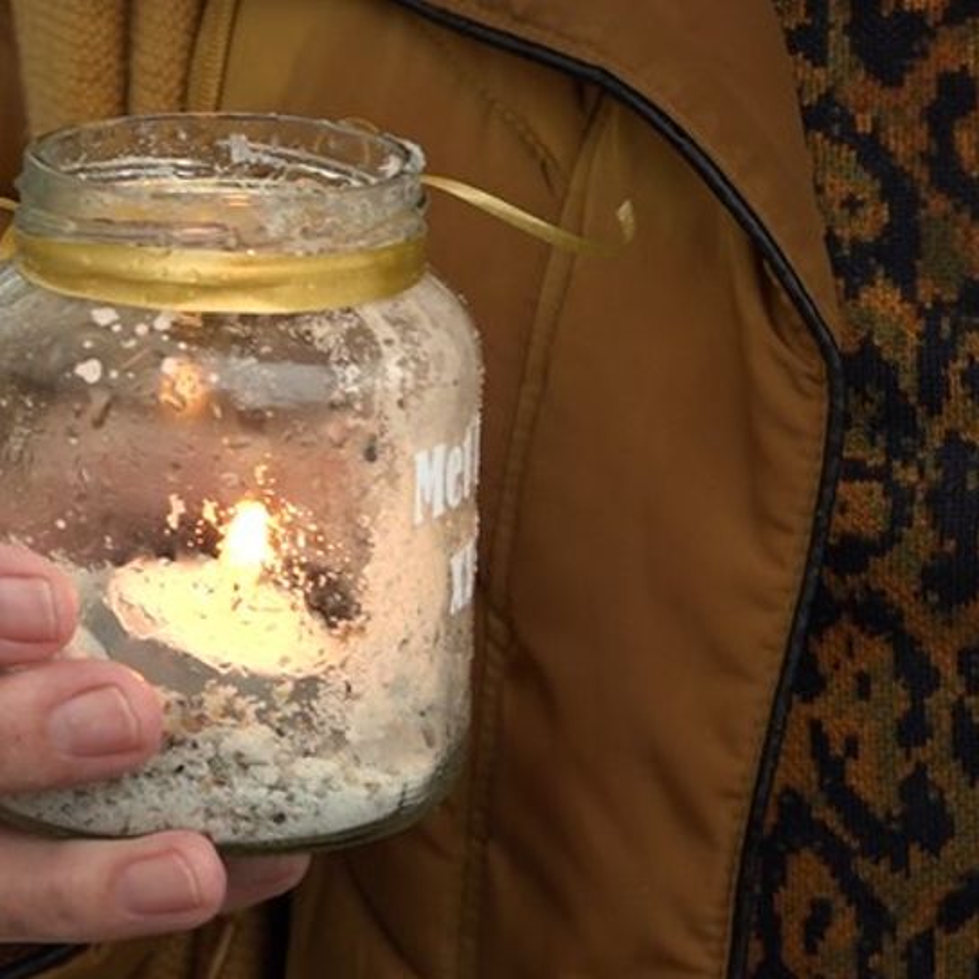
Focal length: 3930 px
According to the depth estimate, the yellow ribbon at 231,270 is 559 millimetres from the camera.
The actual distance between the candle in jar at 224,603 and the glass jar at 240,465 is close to 21 millimetres.
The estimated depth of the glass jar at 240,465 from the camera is 573 millimetres.
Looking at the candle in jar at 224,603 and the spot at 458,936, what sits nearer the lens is the candle in jar at 224,603.
